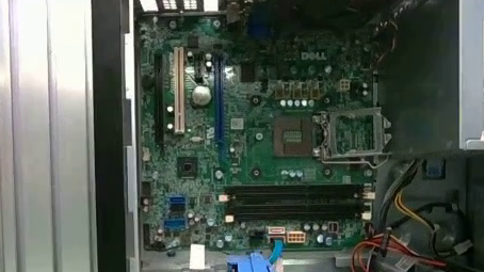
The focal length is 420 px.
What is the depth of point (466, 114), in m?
0.302
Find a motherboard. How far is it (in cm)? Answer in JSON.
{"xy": [262, 128], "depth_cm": 44.0}
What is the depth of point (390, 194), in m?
0.435
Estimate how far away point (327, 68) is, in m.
0.430
